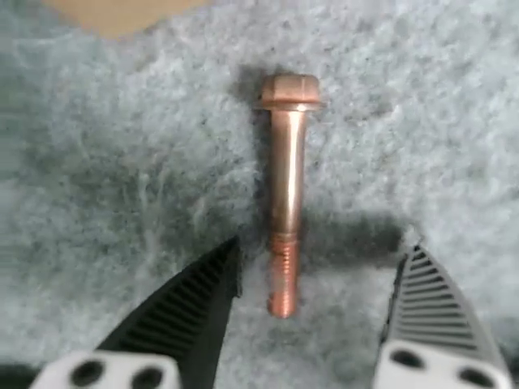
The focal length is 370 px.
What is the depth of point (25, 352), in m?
0.119
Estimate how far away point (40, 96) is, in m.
0.106
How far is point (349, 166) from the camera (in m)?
0.110
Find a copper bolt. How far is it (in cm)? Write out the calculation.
Pixel: (286, 203)
Endpoints: (290, 74), (290, 314)
Apparent size = 314 - 74 = 240 px
True size ≈ 7.0 cm
Depth = focal length × true size / apparent size = 370 × 7.0 / 240 = 10.8 cm
